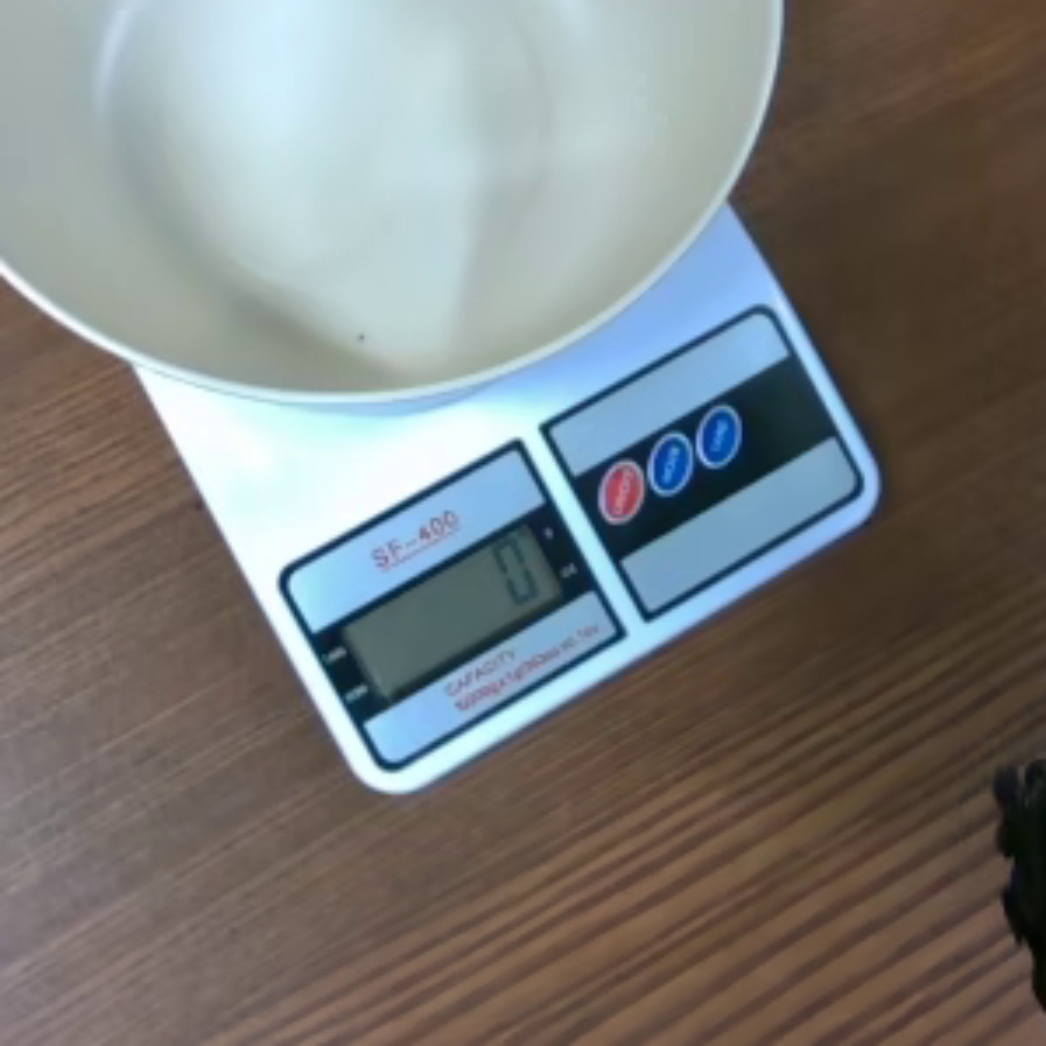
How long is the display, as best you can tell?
Approx. 5.1 cm.
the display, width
Approx. 2.0 cm.
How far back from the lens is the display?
Approx. 27.6 cm.
